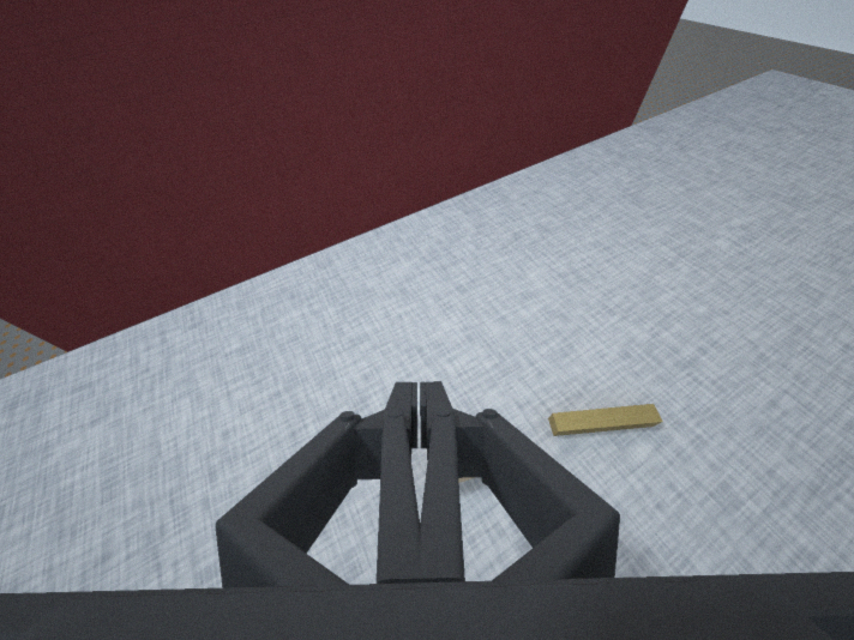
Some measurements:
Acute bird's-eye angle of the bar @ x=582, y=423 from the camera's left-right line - 5°
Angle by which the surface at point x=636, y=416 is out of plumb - 90°
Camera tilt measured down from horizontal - 55°
